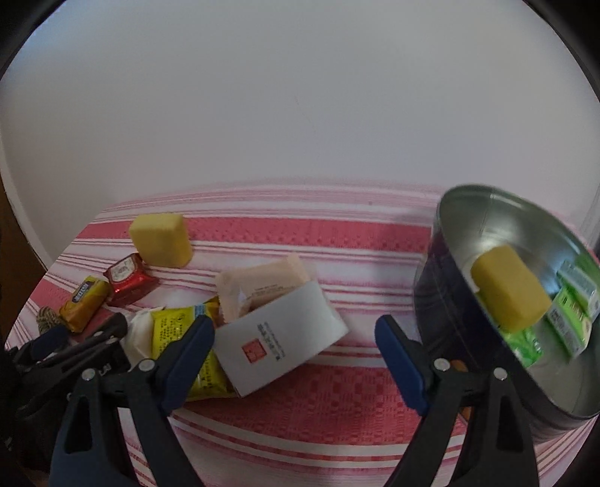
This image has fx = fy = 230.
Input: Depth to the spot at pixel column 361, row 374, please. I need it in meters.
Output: 0.148 m
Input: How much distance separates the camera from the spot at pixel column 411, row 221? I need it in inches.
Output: 10.9 in
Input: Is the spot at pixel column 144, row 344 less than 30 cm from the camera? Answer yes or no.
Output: yes
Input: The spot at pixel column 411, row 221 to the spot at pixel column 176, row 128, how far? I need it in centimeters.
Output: 38.9 cm
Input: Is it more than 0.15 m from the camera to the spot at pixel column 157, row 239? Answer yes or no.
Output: yes
